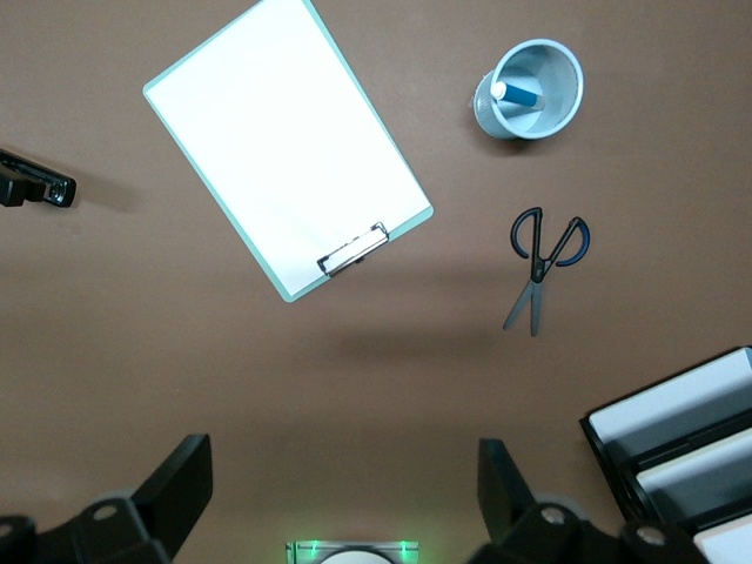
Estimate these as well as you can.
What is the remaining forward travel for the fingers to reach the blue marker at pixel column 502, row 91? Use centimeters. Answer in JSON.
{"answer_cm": 27.9}
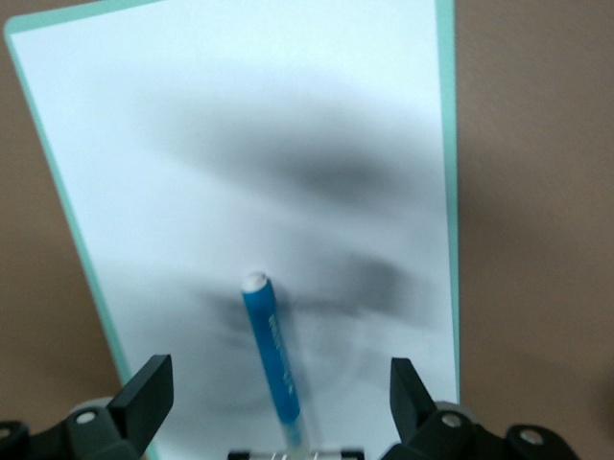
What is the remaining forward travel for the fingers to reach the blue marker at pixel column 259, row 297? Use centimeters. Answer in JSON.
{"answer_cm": 4.8}
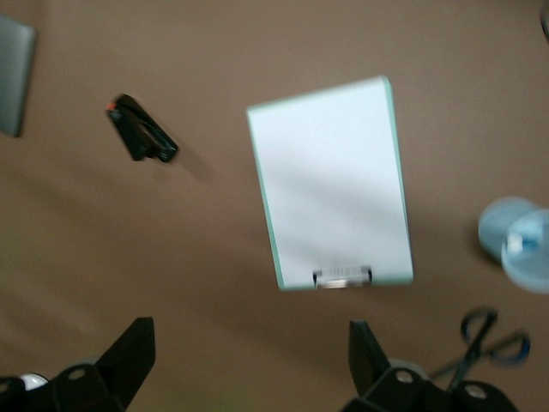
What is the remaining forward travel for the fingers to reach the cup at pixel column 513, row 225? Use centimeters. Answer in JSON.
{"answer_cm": 22.8}
